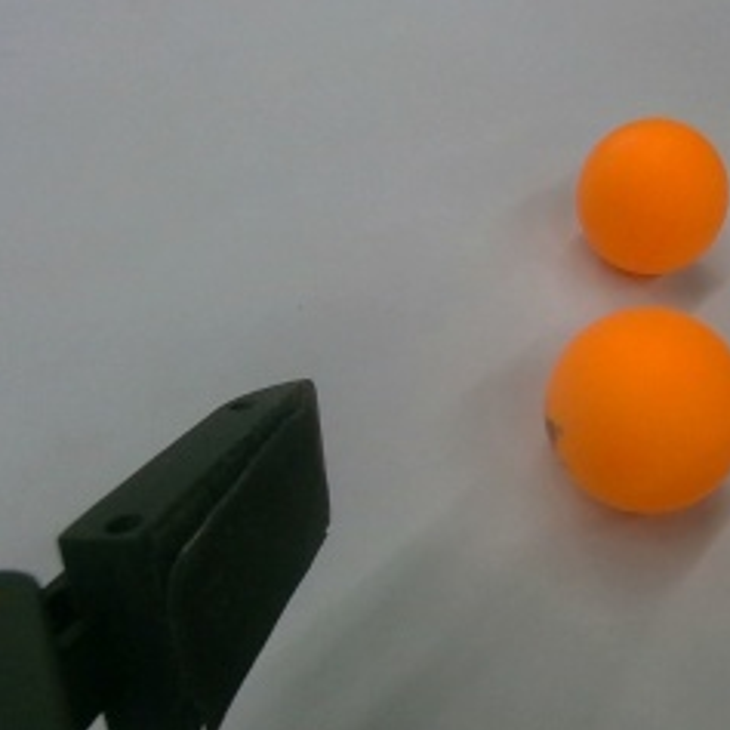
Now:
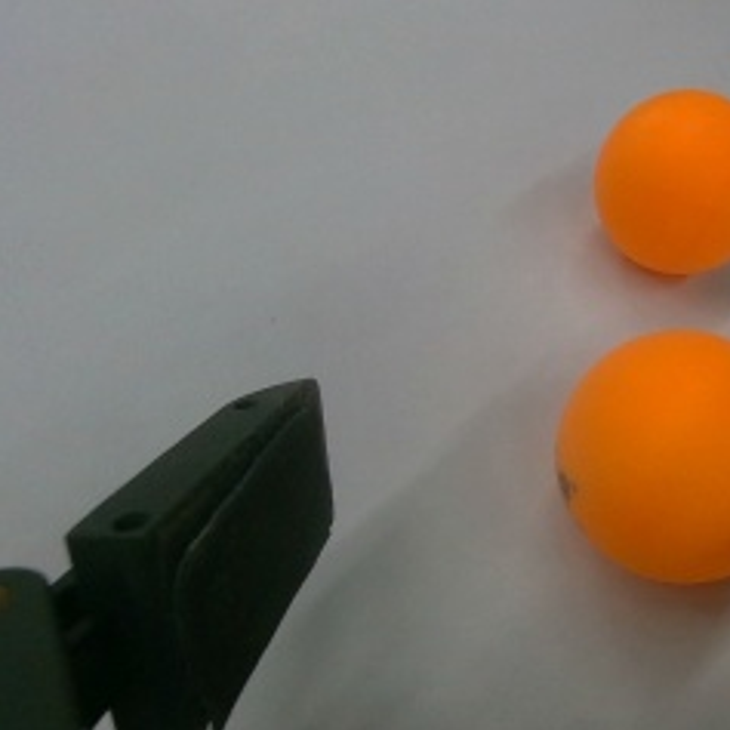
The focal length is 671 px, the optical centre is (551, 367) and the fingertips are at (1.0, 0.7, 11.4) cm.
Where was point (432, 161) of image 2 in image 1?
[431, 178]
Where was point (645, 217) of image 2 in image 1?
[620, 226]
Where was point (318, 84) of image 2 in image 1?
[326, 110]
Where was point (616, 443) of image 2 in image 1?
[595, 391]
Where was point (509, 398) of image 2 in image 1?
[503, 374]
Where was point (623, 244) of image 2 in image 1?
[602, 249]
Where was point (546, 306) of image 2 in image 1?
[535, 300]
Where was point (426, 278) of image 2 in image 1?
[428, 276]
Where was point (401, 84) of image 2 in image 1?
[402, 111]
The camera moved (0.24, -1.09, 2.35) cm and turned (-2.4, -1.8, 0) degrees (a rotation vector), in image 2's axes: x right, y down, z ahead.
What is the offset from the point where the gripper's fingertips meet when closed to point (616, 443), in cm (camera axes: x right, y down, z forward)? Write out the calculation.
Same point in image 1: (595, 391)
Lens distortion: small
Without the rotation = (595, 391) rotated by (2.4, 1.8, 0) degrees = (616, 363)
Parallax in y = 363 − 443 = -80 px
Pixels from centre = 363 − 367 = -4 px
Depth = (focal length × move down − pixels from centre × move ahead) ÷ parallax = (671 × (-1.09) − (-4) × 2.35) ÷ (-80) = (-731.39 − (-9.4)) ÷ (-80) = -721.99 ÷ (-80) = 9.0 cm
Right of the camera = (x − centre x) × depth ÷ focal length = (616 − 551) × 9.0 ÷ 671 = 0.9 cm
Down from the camera = (y − centre y) × depth ÷ focal length = (443 − 367) × 9.0 ÷ 671 = 1.0 cm
Offset = (right, down, depth) − fingertips = (0.9, 1.0, 9.0) − (1.0, 0.7, 11.4) = (-0.1, 0.3, -2.4) cm
Between the fingers? yes
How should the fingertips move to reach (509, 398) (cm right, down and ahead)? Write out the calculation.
Same point in image 1: (503, 374)
Lens distortion: small
Without the rotation = (503, 374) rotated by (2.4, 1.8, 0) degrees = (524, 346)
Parallax in y = 346 − 398 = -52 px
Pixels from centre = 346 − 367 = -21 px
Depth = (focal length × move down − pixels from centre × move ahead) ÷ parallax = (671 × (-1.09) − (-21) × 2.35) ÷ (-52) = (-731.39 − (-49.35)) ÷ (-52) = -682.04 ÷ (-52) = 13.1 cm
Right of the camera = (x − centre x) × depth ÷ focal length = (509 − 551) × 13.1 ÷ 671 = -0.8 cm
Down from the camera = (y − centre y) × depth ÷ focal length = (398 − 367) × 13.1 ÷ 671 = 0.6 cm
Offset = (right, down, depth) − fingertips = (-0.8, 0.6, 13.1) − (1.0, 0.7, 11.4) = (-1.8, -0.1, 1.7) cm
Between the fingers? no
